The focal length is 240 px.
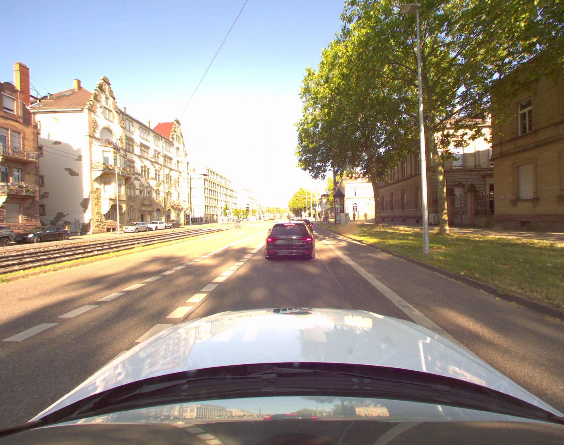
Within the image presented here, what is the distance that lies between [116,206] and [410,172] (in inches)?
1466

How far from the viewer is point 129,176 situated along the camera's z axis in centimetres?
3714

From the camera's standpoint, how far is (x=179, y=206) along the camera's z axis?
5553cm

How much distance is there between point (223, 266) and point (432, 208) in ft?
76.5

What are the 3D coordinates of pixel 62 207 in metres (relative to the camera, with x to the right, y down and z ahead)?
(-28.13, -1.89, 31.70)

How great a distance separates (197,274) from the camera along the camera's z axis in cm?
683

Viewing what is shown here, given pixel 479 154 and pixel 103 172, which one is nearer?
pixel 479 154

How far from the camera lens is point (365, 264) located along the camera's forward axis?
7.56 m

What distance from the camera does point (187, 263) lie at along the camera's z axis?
27.5 ft

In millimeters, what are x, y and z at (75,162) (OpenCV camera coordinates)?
(-26372, -7642, 31454)

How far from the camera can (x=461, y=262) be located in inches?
251

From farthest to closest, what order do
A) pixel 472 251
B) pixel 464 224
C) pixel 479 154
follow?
1. pixel 479 154
2. pixel 464 224
3. pixel 472 251

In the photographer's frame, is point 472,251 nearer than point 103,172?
Yes

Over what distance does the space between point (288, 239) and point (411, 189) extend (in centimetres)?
2468

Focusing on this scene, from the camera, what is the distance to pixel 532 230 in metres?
12.9

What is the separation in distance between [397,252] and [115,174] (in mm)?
38617

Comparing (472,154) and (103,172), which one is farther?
(103,172)

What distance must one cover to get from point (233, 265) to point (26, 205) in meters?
28.6

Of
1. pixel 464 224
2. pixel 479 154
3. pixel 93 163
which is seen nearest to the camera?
pixel 464 224

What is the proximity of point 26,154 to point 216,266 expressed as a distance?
29336 millimetres

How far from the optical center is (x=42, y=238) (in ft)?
70.2

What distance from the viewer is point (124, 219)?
124ft

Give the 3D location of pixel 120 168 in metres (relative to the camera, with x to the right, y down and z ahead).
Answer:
(-23.42, -7.69, 35.39)
